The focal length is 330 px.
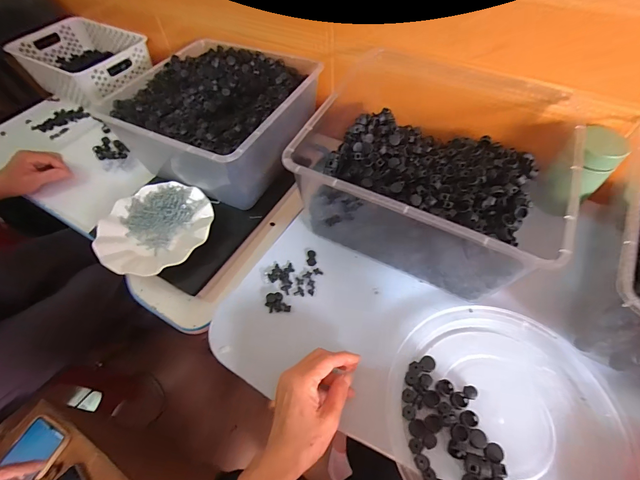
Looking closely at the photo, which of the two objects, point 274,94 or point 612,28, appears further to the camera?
point 274,94

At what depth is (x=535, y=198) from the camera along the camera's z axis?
488 mm

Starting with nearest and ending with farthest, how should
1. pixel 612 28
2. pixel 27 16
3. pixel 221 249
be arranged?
pixel 612 28 < pixel 221 249 < pixel 27 16

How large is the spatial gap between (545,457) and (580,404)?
73 millimetres

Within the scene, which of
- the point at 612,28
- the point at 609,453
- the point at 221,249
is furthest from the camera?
the point at 221,249

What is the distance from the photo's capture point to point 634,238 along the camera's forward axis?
0.991 feet

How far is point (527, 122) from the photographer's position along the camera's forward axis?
0.485 m

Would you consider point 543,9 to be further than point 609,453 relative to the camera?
Yes

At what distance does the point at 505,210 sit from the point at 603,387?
21.9cm

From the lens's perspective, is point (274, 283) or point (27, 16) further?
point (27, 16)

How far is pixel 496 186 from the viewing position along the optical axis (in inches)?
17.56

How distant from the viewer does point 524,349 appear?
1.256ft

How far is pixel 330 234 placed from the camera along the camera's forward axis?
470 millimetres

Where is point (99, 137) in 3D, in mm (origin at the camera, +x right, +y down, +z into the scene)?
(-481, -222, 713)

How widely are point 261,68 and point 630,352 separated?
0.676 m

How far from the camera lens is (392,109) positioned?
567 millimetres

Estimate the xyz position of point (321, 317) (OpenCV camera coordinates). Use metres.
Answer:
(0.002, 0.098, 0.412)

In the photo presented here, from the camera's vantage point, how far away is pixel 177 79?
616 millimetres

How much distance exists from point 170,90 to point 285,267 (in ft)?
1.375

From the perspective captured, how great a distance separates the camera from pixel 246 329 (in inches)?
15.70

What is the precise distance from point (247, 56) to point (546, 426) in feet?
2.383

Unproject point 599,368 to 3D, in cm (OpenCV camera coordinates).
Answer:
(30.7, 14.1, 35.9)

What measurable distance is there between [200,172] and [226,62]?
23.3 cm
